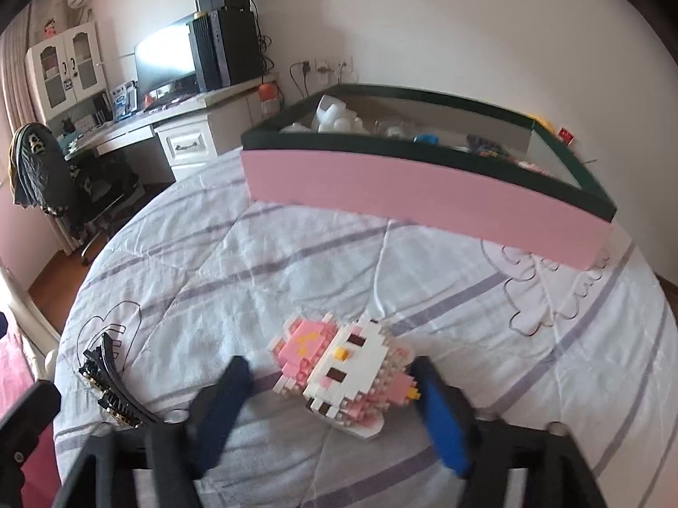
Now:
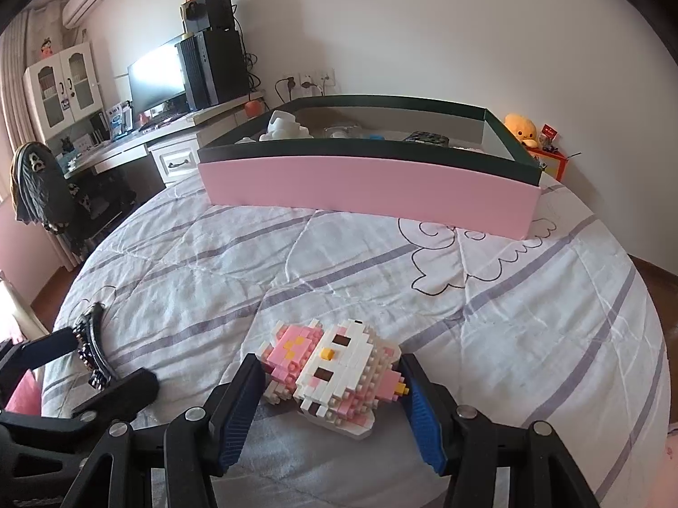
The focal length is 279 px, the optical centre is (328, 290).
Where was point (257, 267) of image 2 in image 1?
[340, 293]
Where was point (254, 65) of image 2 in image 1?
[267, 47]
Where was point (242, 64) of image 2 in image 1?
[256, 46]
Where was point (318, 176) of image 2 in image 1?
[400, 183]
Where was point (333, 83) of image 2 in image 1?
[351, 70]
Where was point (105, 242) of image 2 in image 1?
[117, 239]
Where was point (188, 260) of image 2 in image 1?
[239, 275]
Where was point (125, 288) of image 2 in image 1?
[153, 307]
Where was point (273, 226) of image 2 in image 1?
[345, 238]
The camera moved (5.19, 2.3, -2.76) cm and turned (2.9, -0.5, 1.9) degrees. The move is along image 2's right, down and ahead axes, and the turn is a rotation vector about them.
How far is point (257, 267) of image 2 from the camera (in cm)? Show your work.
In image 1: (340, 293)
Lens distortion: small
With the camera's turn undone = (340, 293) rotated by (-2.9, 0.5, -1.9) degrees = (343, 307)
Disparity in x = 343 - 257 = 86 px
Pixels from centre = 343 - 328 = 15 px
Depth = (focal length × move right - pixels from centre × move ahead) / disparity = (279 × 5.19 - 15 × (-2.76)) / 86 = (1448.01 - (-41.4)) / 86 = 1489.41 / 86 = 17.3 cm
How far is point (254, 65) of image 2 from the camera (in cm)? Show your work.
In image 1: (267, 47)
Lens distortion: too large to triangulate
Depth by eye ≈ 100.1 cm
